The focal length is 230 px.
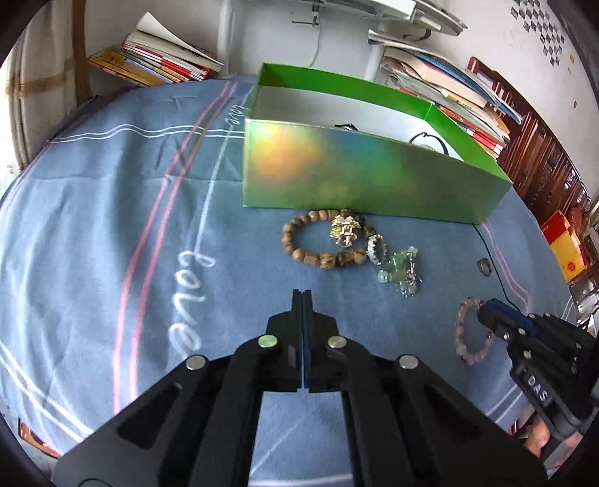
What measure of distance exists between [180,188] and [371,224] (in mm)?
165

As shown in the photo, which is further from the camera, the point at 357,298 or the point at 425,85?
the point at 425,85

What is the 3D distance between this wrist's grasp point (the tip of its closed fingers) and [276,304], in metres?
0.01

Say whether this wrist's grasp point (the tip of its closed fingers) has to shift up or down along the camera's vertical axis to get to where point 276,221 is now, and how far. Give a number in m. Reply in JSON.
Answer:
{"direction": "up", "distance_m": 0.047}

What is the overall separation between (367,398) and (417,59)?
0.46 metres

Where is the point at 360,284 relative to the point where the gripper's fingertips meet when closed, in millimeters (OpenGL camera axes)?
(42, 3, -21)

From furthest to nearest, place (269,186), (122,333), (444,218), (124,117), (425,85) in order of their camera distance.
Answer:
(425,85)
(124,117)
(444,218)
(269,186)
(122,333)

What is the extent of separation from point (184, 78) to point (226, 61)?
0.12 metres

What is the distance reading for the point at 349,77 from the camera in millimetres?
257

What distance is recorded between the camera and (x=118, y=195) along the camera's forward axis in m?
0.15

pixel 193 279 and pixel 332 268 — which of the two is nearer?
pixel 193 279

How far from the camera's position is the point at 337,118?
11.94 inches

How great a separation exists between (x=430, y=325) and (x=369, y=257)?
0.07m

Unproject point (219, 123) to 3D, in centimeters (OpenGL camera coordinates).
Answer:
(-10.1, 14.6, -25.5)

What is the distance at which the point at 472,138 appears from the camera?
0.22 metres

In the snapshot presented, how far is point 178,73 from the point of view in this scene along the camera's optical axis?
32.3 centimetres

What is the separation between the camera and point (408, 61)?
0.986 feet

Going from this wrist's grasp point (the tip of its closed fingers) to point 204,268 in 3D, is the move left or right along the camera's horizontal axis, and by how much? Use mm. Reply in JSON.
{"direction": "left", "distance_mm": 60}

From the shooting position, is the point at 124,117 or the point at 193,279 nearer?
the point at 193,279

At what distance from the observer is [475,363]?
0.392 ft

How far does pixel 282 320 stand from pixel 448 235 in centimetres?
19.4

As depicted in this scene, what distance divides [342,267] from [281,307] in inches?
2.03

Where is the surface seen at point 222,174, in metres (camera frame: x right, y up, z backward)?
(-0.069, 0.057, -0.194)

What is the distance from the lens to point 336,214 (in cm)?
17.8

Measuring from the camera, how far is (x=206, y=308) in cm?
12.3

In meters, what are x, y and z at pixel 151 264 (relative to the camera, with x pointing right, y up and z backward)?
(-0.099, -0.018, -0.130)

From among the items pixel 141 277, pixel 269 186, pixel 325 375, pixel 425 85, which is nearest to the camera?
pixel 325 375
